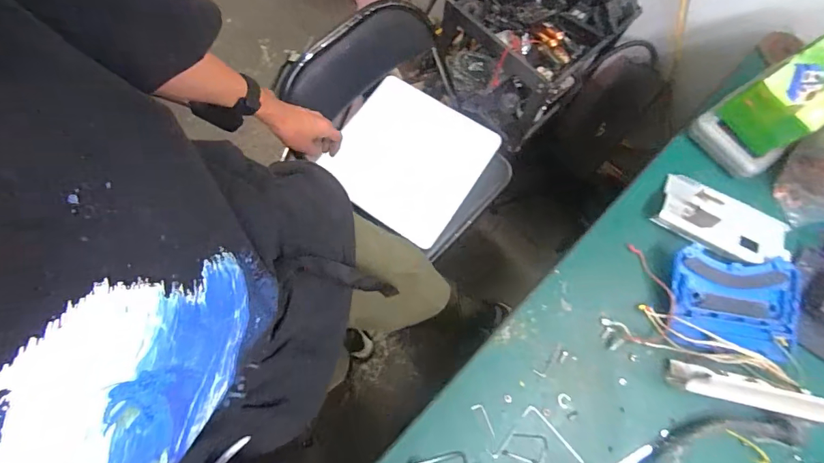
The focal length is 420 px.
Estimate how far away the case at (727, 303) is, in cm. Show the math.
Opposite edges: (669, 289), (800, 312)
Actual size ≈ 20.3 cm
Apparent size = √((800 - 669)² + (312 - 289)²) = 133 px
Depth = focal length · actual size / apparent size = 420 · 20.3 / 133 = 64.1 cm
